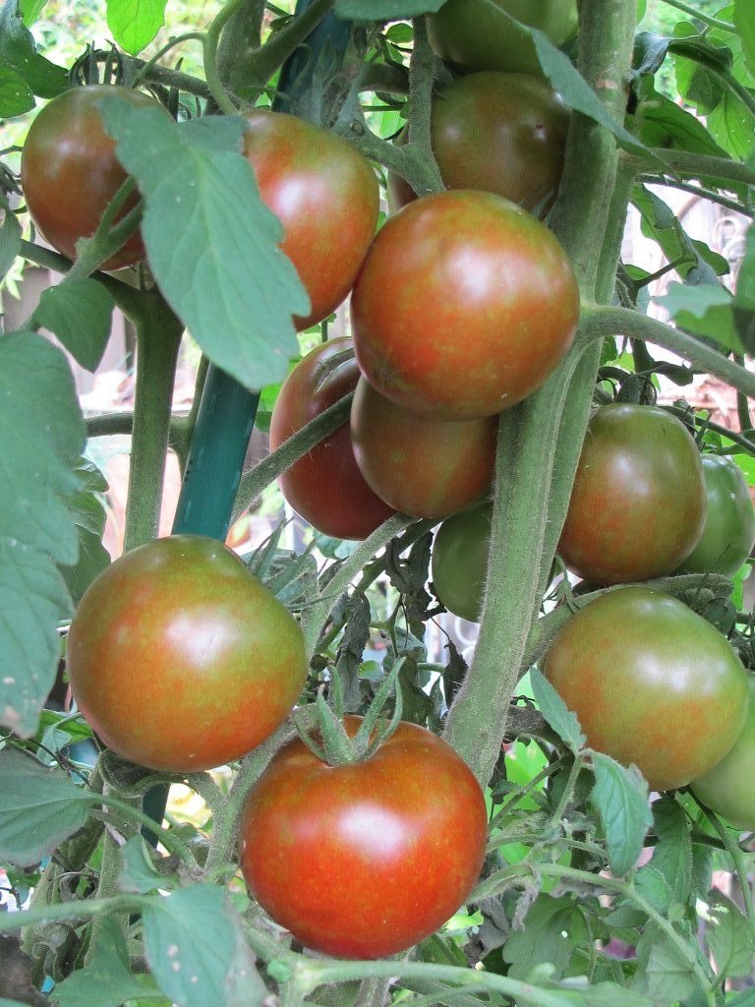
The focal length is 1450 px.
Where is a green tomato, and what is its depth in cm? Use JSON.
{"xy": [462, 561], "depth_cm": 54.8}
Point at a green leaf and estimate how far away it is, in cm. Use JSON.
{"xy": [212, 239], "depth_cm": 36.1}
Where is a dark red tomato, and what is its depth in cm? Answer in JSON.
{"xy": [366, 844], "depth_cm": 42.4}
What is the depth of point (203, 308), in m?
0.35
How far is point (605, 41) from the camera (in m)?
0.49
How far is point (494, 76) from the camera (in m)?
0.50
